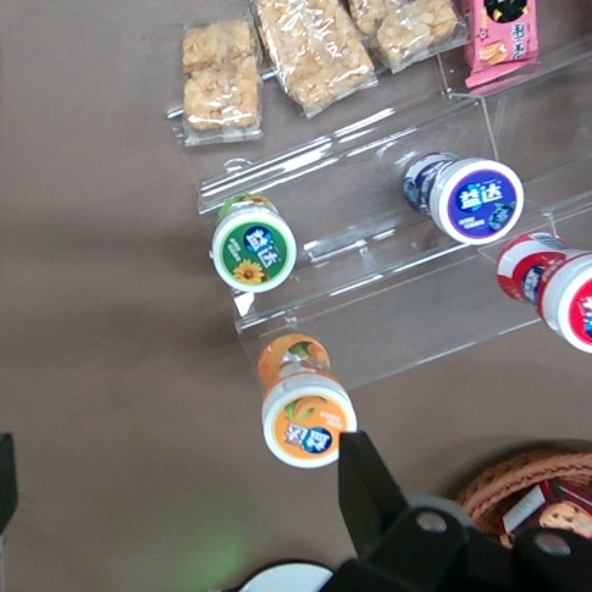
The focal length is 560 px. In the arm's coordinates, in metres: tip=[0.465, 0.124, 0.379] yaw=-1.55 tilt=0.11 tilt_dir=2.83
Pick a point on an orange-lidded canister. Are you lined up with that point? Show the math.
Orange-lidded canister: at (304, 412)
Spot straight below the gripper: (214, 254)
Offset right in the image: about 0.052 m
Offset up in the image: about -0.079 m
Image right, in the arm's axes = (cos(yaw), sin(yaw)) = (cos(-1.55), sin(-1.55)) = (0.021, -1.000)
Image up, in the arm's axes = (-sin(yaw), cos(yaw)) = (1.000, 0.021)
Move = offset right * image right + offset up * image up = 0.052 * (0.021, -1.000) + (-0.079) * (1.000, 0.021) = (-0.078, -0.054) m
Goal = tip + move = (0.465, 0.124) + (-0.078, -0.054) = (0.387, 0.070) m
Length of the move = sqrt((-0.078)^2 + (-0.054)^2) = 0.095 m
Lined up (within 0.02 m)? 0.095 >= 0.02, so no
